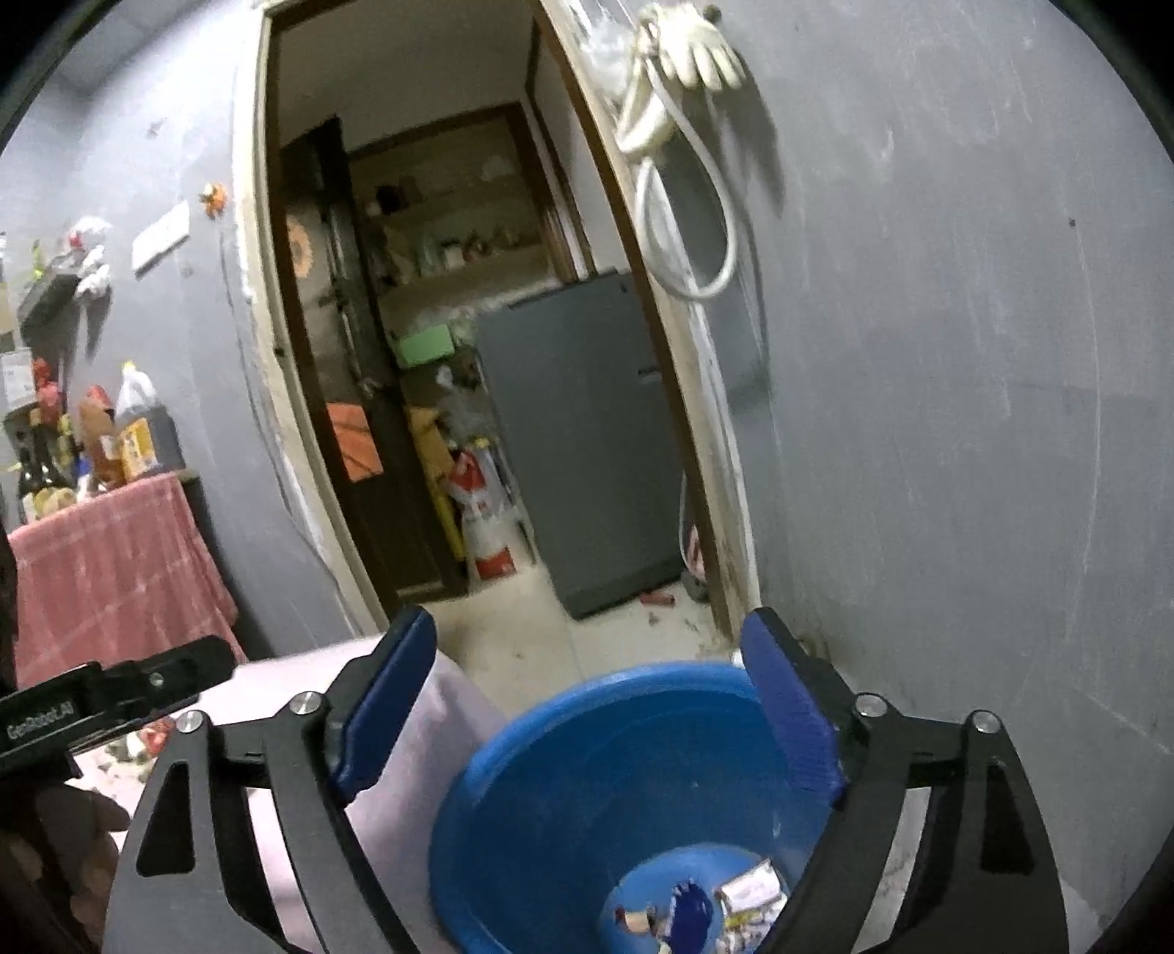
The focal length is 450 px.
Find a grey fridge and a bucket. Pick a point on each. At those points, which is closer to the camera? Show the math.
Grey fridge: at (569, 365), depth ≈ 107.3 cm
Bucket: at (646, 780), depth ≈ 35.4 cm
Compare the depths: 35.4 < 107.3
Answer: bucket
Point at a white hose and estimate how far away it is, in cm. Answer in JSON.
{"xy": [674, 286], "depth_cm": 60.3}
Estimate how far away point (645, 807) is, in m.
0.359
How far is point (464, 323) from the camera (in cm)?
178.3
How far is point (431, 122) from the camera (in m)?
1.549
